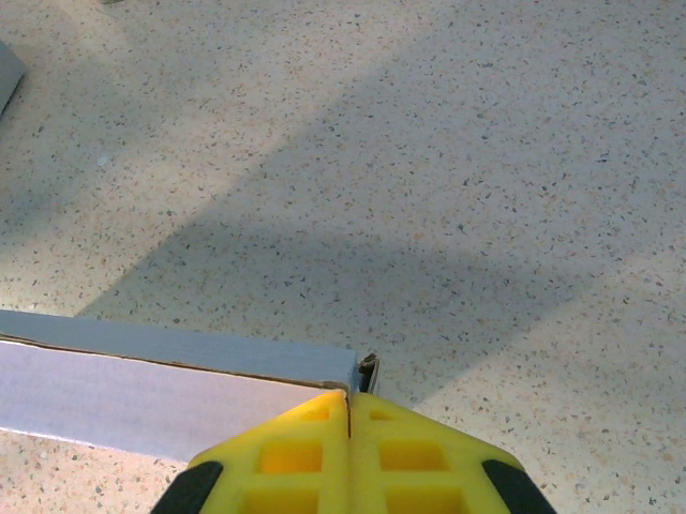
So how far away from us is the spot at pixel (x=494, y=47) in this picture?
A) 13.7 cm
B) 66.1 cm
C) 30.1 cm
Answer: C
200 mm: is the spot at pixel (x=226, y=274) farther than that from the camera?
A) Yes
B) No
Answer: A
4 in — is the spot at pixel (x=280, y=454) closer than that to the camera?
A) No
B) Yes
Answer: B
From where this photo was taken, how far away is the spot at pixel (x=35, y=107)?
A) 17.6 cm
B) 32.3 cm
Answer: B
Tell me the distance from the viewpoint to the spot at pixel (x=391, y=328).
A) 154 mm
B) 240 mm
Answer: B
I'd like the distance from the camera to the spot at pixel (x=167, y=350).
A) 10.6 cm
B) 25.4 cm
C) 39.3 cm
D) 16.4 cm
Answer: A
